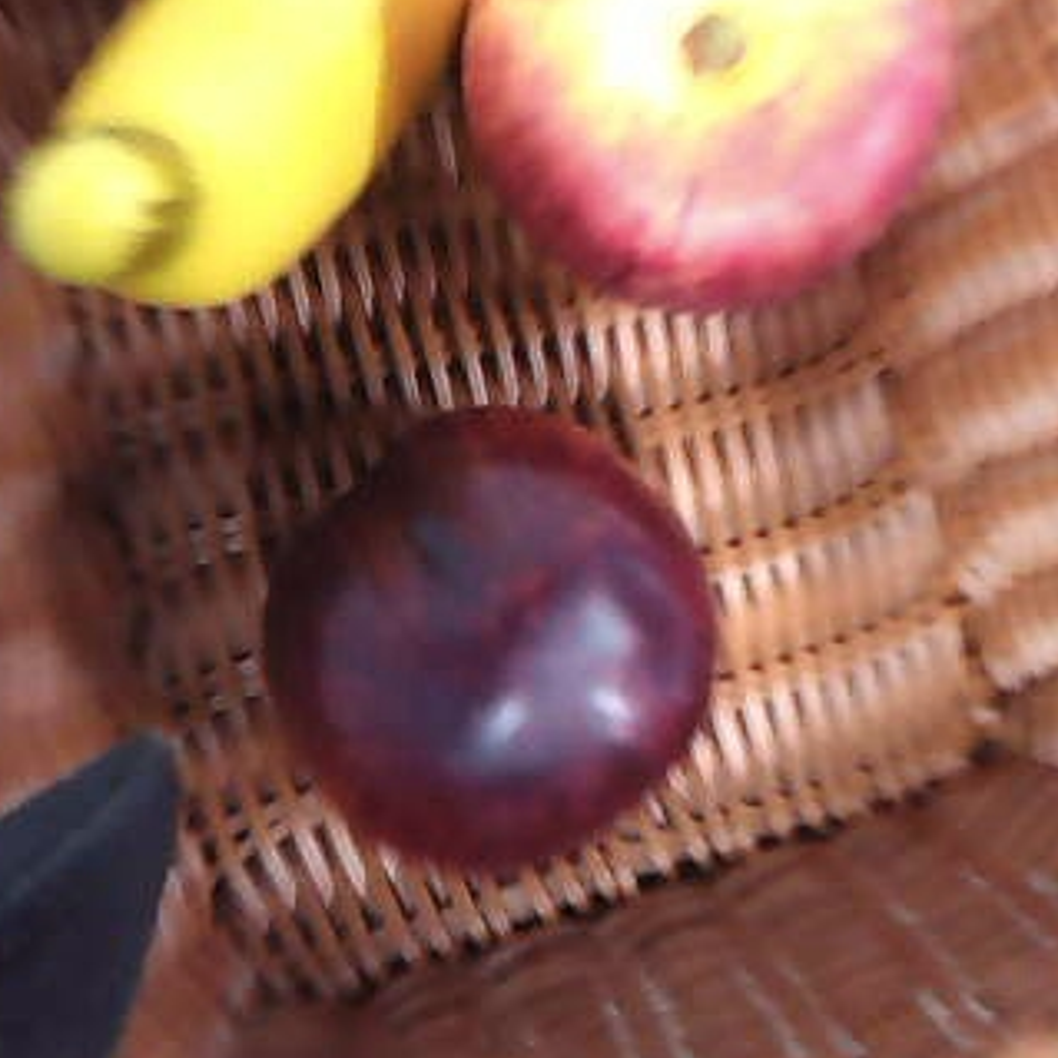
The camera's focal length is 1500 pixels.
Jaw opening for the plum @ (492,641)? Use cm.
About 5.6 centimetres across.
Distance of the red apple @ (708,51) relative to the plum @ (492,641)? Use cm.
My estimate is 8.1 centimetres.
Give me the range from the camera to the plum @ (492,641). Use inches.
That's 7.2 inches.
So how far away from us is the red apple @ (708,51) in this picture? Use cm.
That's 19.6 centimetres.
